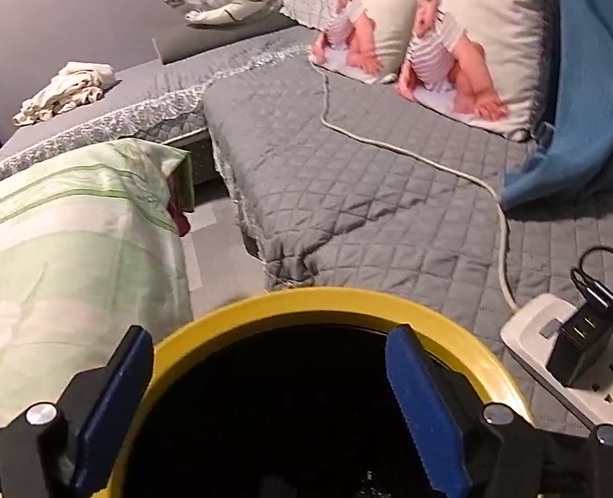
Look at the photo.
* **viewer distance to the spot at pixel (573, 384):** 28.0 centimeters
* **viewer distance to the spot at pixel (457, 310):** 39.8 centimeters
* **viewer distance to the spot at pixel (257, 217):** 70.6 centimeters
